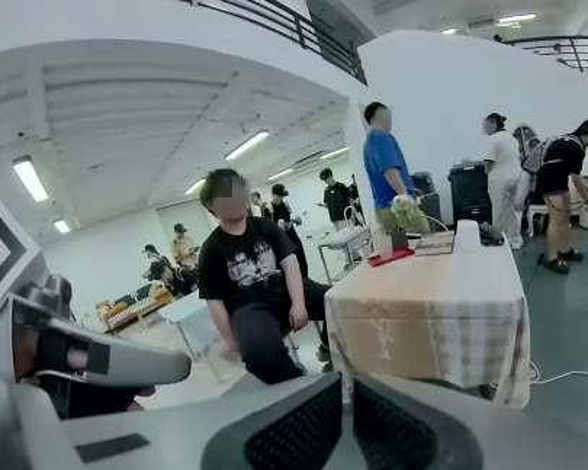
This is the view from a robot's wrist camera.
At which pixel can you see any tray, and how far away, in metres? (397,254), 0.89 m
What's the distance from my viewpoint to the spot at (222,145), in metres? The depth is 3.97 m.
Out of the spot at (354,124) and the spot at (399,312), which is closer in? The nearer one is the spot at (399,312).
